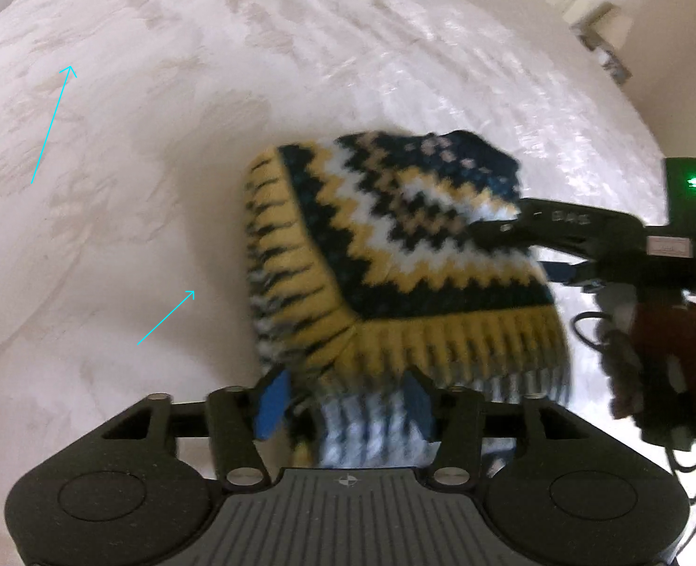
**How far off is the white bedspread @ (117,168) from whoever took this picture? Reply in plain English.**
The distance from the camera to the white bedspread @ (117,168) is 16.0 cm.

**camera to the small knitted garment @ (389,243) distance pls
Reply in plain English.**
Along the camera's viewing axis, the small knitted garment @ (389,243) is 16.6 cm out.

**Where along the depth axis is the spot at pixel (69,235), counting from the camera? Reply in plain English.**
The spot at pixel (69,235) has a depth from the camera of 13.8 cm.

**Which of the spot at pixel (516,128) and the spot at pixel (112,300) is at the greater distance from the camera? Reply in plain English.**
Comparing the spot at pixel (112,300) and the spot at pixel (516,128), the more distant object is the spot at pixel (516,128).

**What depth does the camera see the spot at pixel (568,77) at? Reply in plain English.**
In this image, the depth of the spot at pixel (568,77) is roughly 59.2 cm.

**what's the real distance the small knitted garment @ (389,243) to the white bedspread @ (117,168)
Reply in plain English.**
From the small knitted garment @ (389,243) to the white bedspread @ (117,168) it is 15.8 cm.

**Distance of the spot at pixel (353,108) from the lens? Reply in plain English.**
The range from the camera to the spot at pixel (353,108) is 24.0 cm.

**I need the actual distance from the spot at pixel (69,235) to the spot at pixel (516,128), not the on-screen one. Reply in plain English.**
Going straight from the spot at pixel (69,235) to the spot at pixel (516,128) covers 38.7 cm.

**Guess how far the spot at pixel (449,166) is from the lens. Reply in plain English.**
The spot at pixel (449,166) has a depth from the camera of 20.7 cm.

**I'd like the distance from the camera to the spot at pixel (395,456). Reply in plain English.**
The photo places the spot at pixel (395,456) at a depth of 12.9 cm.

